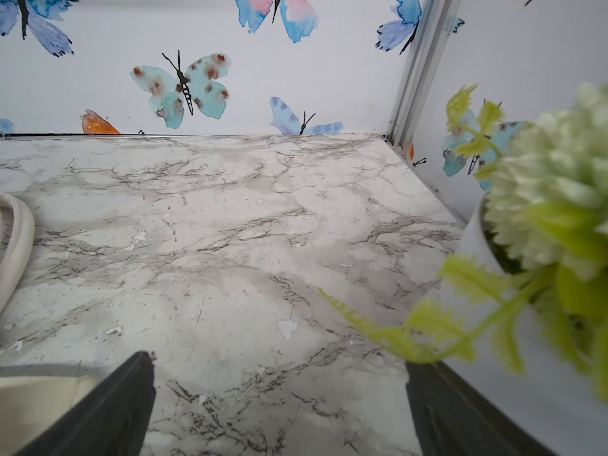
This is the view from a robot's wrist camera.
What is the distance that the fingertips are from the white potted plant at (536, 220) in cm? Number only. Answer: 9.3
